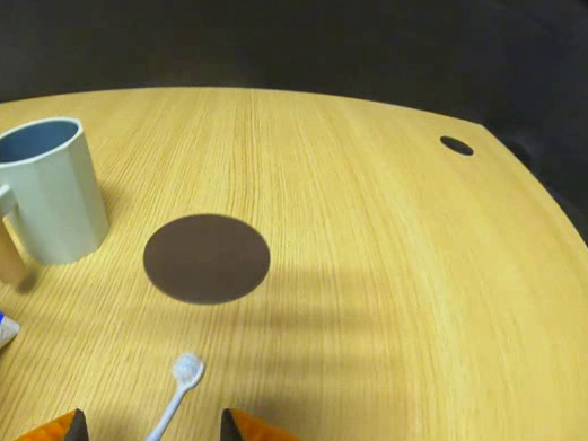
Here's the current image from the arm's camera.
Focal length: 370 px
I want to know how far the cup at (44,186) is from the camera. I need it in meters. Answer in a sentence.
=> Relative to the camera, the cup at (44,186) sits at a depth of 0.169 meters.
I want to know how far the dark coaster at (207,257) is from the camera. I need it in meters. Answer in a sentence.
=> Relative to the camera, the dark coaster at (207,257) sits at a depth of 0.230 meters.
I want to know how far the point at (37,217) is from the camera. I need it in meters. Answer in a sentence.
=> Relative to the camera, the point at (37,217) sits at a depth of 0.176 meters.
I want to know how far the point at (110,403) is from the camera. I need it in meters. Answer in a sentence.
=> Relative to the camera, the point at (110,403) sits at a depth of 0.139 meters.
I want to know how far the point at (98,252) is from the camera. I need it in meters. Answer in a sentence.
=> Relative to the camera, the point at (98,252) sits at a depth of 0.220 meters.
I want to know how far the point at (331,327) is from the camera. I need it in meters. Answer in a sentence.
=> Relative to the camera, the point at (331,327) sits at a depth of 0.203 meters.
